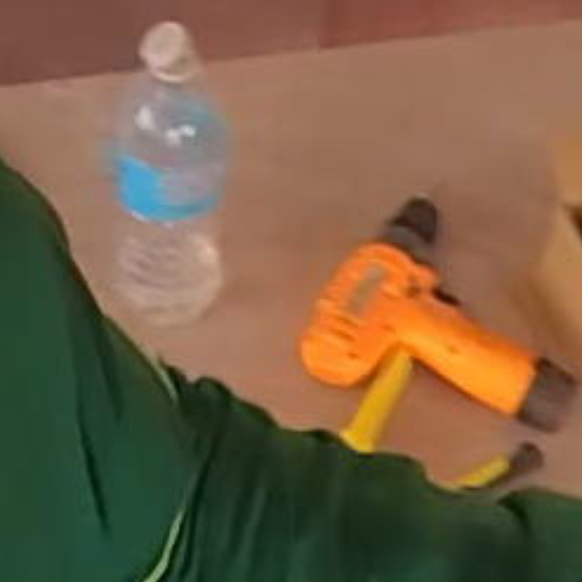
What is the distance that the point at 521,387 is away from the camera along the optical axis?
99.1 cm

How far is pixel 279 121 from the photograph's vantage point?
1.223 metres

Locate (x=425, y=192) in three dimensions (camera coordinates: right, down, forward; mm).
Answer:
(111, -82, 1141)

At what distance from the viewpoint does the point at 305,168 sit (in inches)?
46.82

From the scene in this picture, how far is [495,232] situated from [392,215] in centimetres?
8.4

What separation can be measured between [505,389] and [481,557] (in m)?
0.560

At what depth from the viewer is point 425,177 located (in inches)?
45.49

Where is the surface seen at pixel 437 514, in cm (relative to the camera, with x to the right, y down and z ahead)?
(5.0, 7.7, 47.1)

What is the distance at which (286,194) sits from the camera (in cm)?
117.1

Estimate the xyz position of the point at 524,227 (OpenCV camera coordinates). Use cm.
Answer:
(18.5, -5.0, 109.4)

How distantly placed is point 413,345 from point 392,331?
0.064ft

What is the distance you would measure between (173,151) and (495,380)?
0.944ft

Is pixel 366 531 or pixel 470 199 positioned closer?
pixel 366 531

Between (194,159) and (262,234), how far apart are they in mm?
212

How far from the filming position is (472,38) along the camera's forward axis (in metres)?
1.266

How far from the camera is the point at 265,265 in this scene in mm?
1157

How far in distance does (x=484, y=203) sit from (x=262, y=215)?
183 mm

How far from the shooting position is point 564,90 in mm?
1266

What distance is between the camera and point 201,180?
95.1cm
